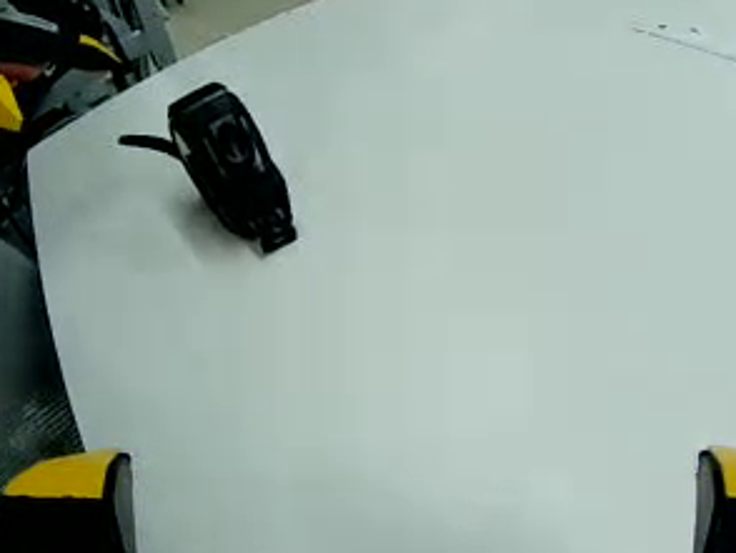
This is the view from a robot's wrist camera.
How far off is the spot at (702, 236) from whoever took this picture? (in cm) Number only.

25.1

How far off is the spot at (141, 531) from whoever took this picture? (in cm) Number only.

20.5

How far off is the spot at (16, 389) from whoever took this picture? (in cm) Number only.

26.5

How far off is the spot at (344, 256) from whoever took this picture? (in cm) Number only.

30.3

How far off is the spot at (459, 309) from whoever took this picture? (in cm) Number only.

25.9

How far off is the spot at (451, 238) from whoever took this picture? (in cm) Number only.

29.4

